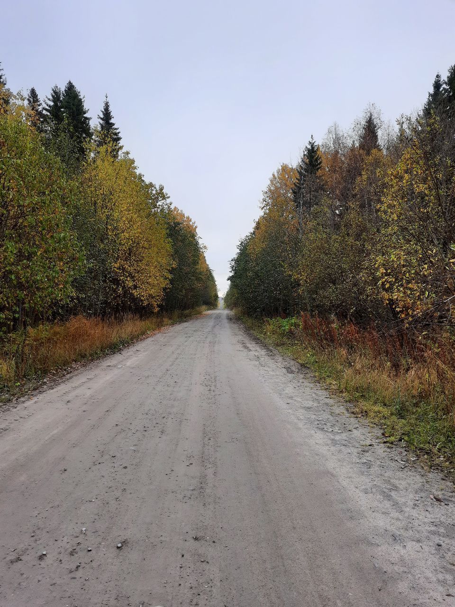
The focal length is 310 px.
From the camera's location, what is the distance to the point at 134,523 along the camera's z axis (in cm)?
247

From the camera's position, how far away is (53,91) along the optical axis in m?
27.1

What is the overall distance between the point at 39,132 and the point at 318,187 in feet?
62.2

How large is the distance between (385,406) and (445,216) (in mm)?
3683

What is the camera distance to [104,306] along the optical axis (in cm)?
1509

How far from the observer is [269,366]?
8633 millimetres

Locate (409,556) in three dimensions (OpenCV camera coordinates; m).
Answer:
(1.26, 1.75, 2.17)

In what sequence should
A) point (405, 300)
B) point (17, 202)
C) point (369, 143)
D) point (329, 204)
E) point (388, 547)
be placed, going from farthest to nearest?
point (369, 143) → point (329, 204) → point (17, 202) → point (405, 300) → point (388, 547)

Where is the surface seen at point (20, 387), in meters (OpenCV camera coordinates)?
(-4.13, 1.67, 6.25)

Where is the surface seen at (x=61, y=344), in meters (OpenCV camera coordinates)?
(-4.69, 1.16, 8.85)

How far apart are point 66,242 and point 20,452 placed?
206 inches

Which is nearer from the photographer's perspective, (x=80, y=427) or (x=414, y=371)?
(x=80, y=427)

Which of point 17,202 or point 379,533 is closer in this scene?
point 379,533

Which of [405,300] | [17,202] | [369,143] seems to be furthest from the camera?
[369,143]

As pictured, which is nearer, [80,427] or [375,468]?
[375,468]

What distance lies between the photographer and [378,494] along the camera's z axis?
2.88 metres

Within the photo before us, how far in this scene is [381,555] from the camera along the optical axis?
2.17 m

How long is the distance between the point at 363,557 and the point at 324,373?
5.46 m

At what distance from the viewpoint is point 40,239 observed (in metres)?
7.09

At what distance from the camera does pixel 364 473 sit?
10.6 feet

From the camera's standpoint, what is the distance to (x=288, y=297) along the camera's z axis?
725 inches

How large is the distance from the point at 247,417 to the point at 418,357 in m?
4.16

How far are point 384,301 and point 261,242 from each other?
18079mm
